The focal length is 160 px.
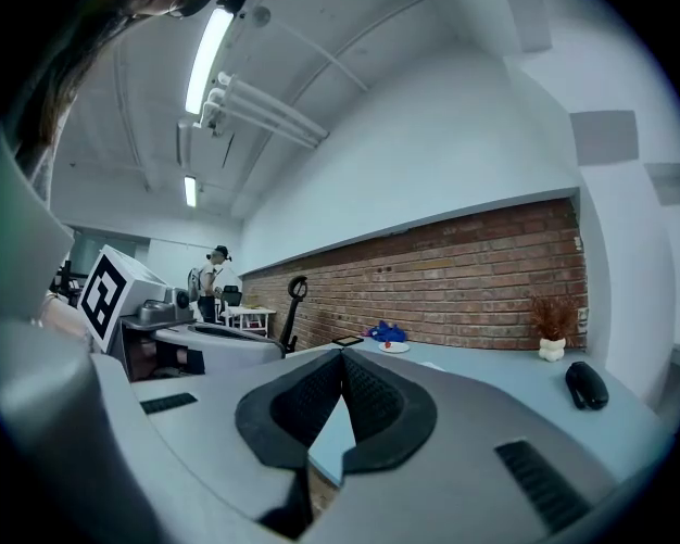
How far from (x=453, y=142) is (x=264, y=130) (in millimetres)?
2446

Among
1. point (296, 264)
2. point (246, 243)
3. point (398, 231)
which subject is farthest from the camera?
point (246, 243)

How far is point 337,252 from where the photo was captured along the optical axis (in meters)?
1.430

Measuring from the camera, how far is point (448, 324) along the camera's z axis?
0.744 m

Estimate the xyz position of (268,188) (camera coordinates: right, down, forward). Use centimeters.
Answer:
(-144.8, -169.4, 296.9)

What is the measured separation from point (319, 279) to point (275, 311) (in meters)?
1.166

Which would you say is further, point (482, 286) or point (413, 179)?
point (413, 179)

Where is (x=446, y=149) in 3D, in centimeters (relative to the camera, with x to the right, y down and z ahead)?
(58.4, -67.1, 67.2)

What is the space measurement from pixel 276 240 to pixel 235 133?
5.505 ft

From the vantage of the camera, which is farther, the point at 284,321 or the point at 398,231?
the point at 284,321

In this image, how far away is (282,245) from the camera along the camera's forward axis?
199.8 cm

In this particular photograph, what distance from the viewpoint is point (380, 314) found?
105.0 cm

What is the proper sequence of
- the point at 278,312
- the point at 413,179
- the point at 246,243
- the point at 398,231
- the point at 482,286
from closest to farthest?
the point at 482,286, the point at 413,179, the point at 398,231, the point at 278,312, the point at 246,243

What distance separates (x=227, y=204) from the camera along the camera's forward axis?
3.693 m

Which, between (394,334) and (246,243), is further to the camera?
(246,243)

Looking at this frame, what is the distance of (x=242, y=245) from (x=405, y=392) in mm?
4828

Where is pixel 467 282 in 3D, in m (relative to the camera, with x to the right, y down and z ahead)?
(0.638, 0.056, 0.698)

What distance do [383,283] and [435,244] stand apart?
1.319 ft

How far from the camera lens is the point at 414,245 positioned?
930mm

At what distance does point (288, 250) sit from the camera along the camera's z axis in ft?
6.150

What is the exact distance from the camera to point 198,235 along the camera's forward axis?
12.143 ft

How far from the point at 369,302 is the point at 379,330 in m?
0.220

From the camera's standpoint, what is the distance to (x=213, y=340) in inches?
4.15
